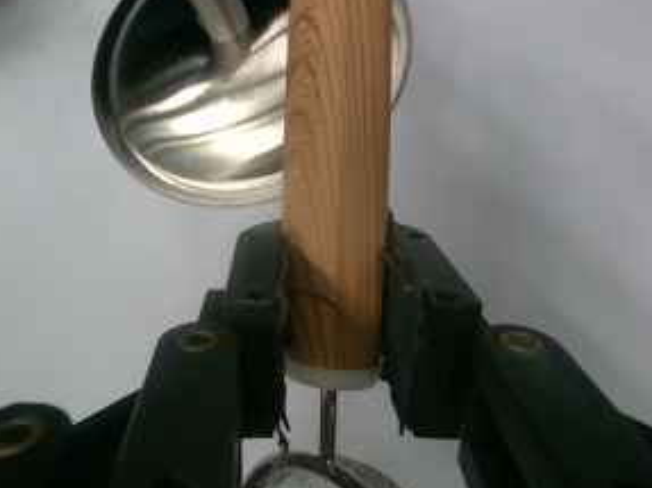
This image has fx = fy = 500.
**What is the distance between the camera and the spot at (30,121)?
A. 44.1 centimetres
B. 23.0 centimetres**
B

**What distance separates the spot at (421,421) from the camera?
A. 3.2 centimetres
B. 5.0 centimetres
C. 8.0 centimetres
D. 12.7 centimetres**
C

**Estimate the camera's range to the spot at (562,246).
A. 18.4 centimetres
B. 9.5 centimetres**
A

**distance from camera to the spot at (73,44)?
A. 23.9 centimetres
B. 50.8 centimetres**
A

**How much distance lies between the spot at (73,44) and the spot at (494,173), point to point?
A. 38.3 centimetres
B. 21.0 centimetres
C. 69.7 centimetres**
B

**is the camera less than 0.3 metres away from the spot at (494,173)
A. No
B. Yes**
B

